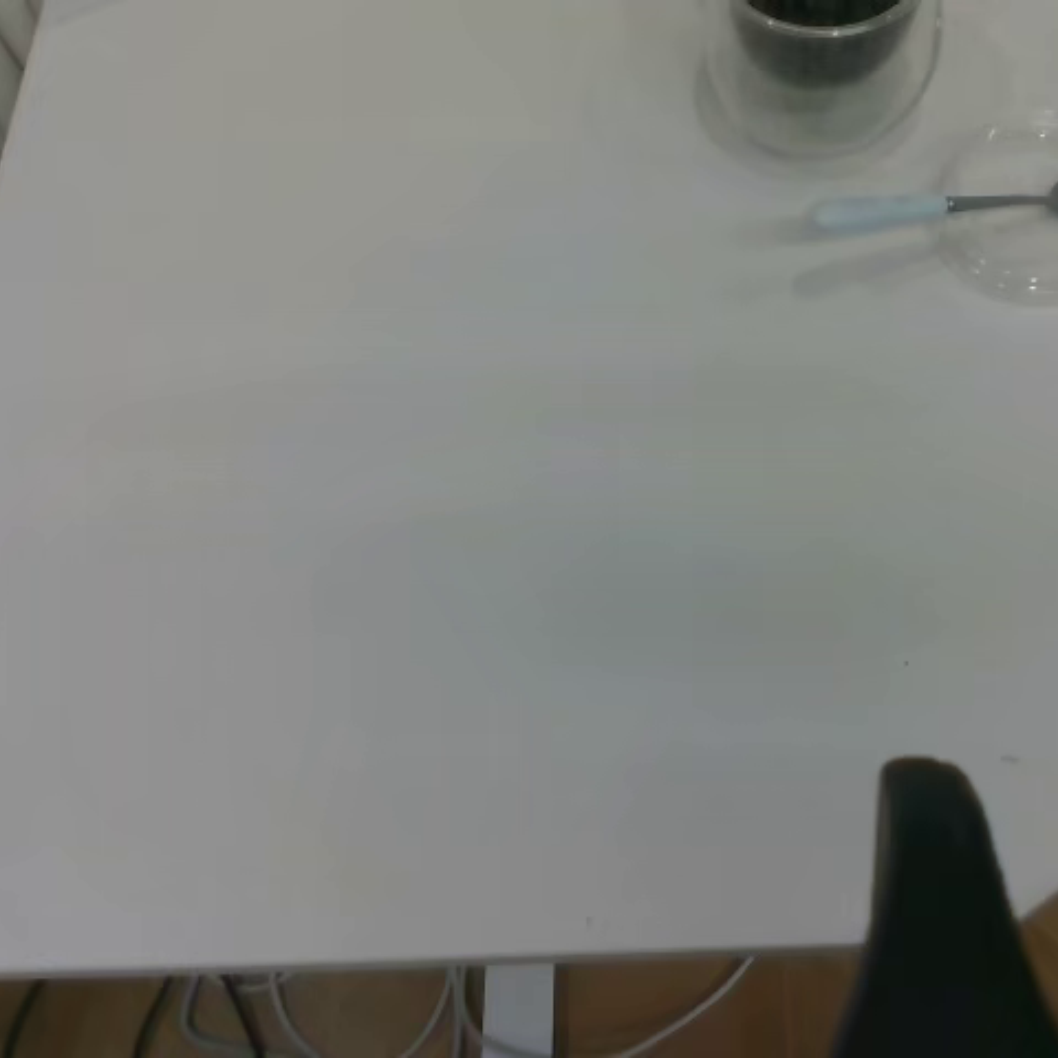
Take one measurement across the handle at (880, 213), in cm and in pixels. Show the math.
Physical span: about 5.8 cm
Edges: (809, 218), (948, 209)
Apparent span = sqrt((948 - 809)^2 + (218 - 209)^2) = 139 px
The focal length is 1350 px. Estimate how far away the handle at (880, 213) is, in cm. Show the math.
Depth = focal length * physical span / apparent span = 1350 * 5.8 / 139 = 56.3 cm
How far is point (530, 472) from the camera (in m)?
0.53
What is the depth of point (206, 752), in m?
0.49
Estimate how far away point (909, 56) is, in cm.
56.7
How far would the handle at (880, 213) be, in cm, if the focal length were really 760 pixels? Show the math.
Depth = focal length * physical span / apparent span = 760 * 5.8 / 139 = 31.7 cm
